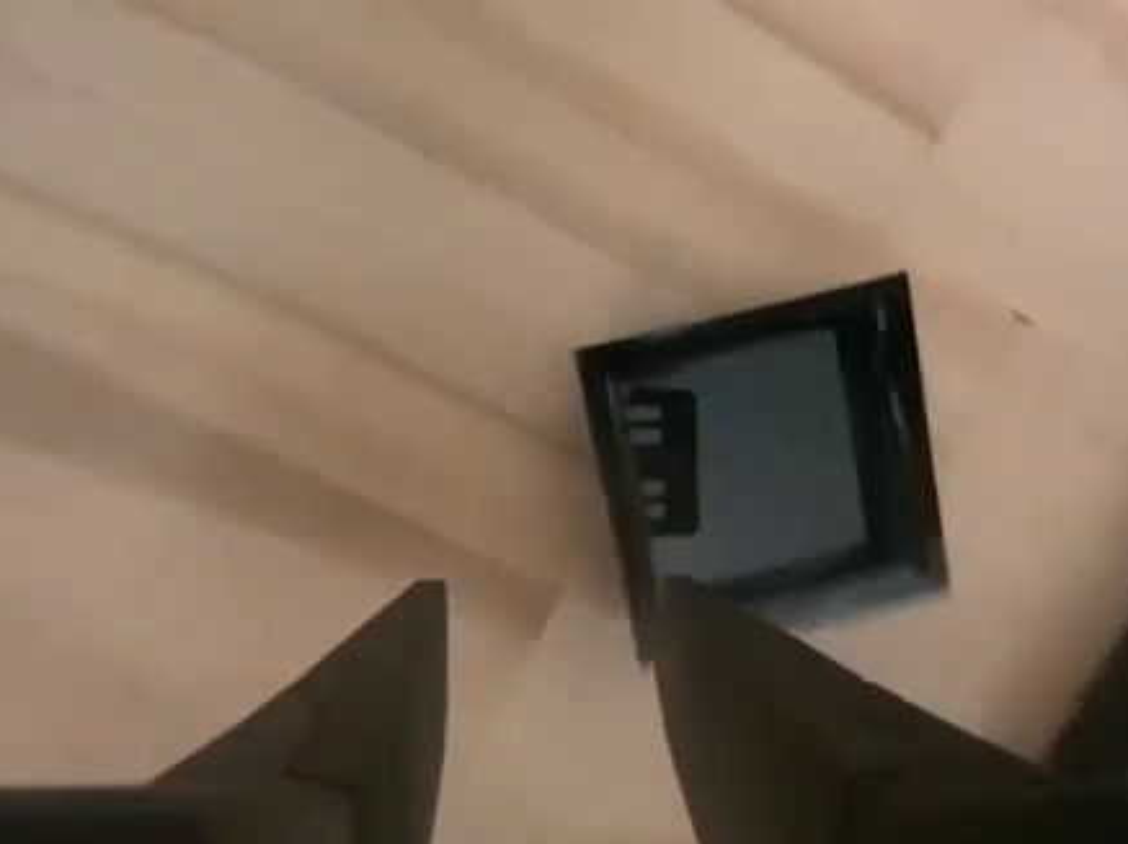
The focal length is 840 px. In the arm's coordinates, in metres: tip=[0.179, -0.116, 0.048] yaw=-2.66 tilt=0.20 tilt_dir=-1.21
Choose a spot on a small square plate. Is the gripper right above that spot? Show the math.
Small square plate: pixel (757, 409)
Where the gripper would land: (523, 512)
Error right in the image ≈ 0.044 m
Error up in the image ≈ 0.022 m
Image right, in the arm's axes = (cos(yaw), sin(yaw)) = (cos(-2.66), sin(-2.66)) = (-0.886, -0.463)
Image up, in the arm's axes = (-sin(yaw), cos(yaw)) = (0.463, -0.886)
Move = error right × image right + error up × image up = 0.044 × (-0.886, -0.463) + 0.022 × (0.463, -0.886) = (-0.029, -0.040) m
New position = tip + move = (0.179, -0.116) + (-0.029, -0.040) = (0.150, -0.156) m
Distance to move = √((-0.029)² + (-0.040)²) = 0.049 m
Lined up (within 0.02 m)? 0.049 ≥ 0.02, so no
